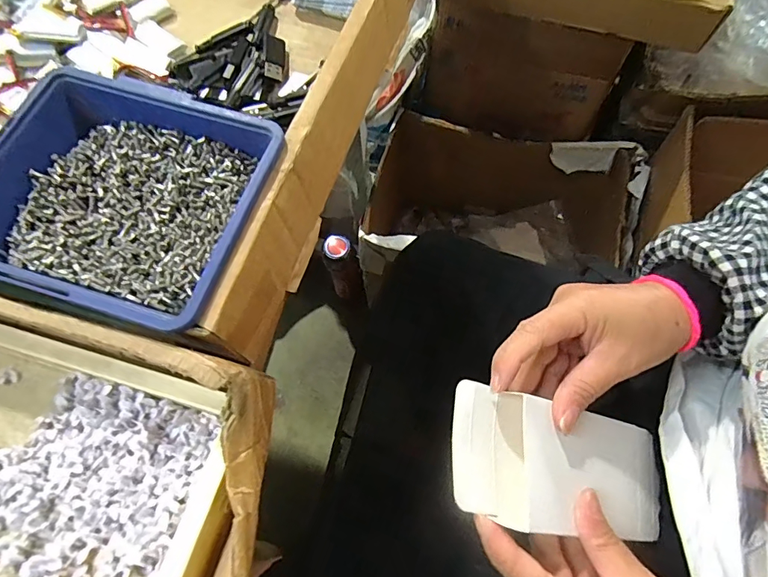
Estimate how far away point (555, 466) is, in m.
0.26
